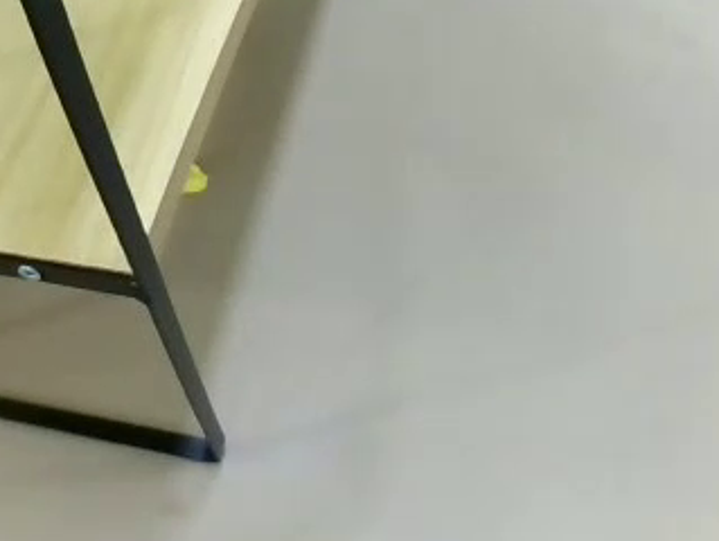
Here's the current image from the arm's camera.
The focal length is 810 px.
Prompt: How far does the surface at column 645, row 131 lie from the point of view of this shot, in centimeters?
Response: 47.0 centimeters

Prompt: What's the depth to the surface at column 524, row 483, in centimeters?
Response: 35.4 centimeters

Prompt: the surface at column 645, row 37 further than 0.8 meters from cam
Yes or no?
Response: no

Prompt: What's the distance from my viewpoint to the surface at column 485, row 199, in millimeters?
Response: 438 millimeters

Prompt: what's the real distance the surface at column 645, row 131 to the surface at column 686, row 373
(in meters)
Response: 0.159 meters

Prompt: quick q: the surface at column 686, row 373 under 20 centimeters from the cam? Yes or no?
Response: no

